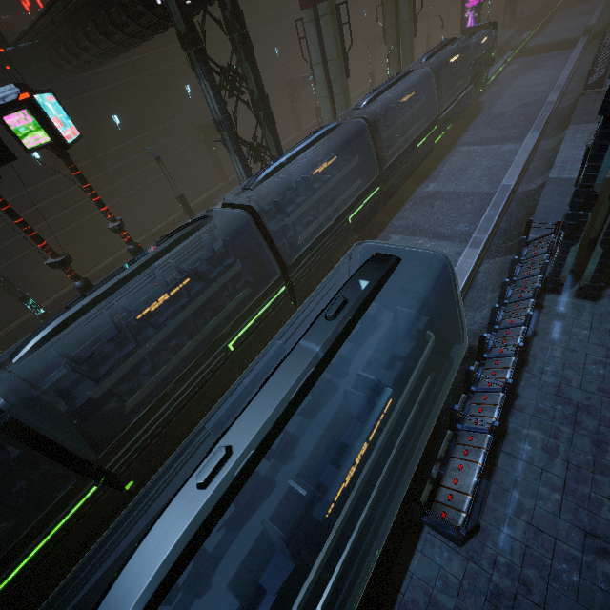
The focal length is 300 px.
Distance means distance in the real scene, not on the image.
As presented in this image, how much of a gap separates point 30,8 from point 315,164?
2950cm

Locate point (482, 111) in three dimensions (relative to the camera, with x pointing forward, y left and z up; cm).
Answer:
(2684, -1564, 1707)

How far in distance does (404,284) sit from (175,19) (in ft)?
43.4

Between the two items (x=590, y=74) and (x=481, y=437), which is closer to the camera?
(x=481, y=437)

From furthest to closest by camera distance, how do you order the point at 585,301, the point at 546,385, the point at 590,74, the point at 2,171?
the point at 590,74 → the point at 2,171 → the point at 585,301 → the point at 546,385

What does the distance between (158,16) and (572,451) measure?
19403 millimetres

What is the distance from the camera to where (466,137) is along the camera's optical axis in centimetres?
2375

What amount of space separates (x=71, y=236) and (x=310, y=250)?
18108 mm

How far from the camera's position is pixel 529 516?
21.2ft

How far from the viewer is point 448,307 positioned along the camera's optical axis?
670 cm

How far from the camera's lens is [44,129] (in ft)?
29.4

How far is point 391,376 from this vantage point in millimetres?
5594

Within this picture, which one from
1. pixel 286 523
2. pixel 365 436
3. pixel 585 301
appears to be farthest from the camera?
pixel 585 301

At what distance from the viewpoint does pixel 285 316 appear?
12.9 m

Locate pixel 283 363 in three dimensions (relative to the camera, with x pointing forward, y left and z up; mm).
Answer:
(4438, 312, -853)

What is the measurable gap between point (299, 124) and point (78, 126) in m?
21.6

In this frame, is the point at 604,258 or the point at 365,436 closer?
the point at 365,436

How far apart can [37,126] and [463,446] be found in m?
14.5

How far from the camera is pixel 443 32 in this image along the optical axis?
5822 centimetres

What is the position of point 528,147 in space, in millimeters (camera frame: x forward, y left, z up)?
(18531, -13580, 9584)

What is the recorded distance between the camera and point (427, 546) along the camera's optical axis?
258 inches

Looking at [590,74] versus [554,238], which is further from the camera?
[590,74]

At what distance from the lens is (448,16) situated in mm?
56031
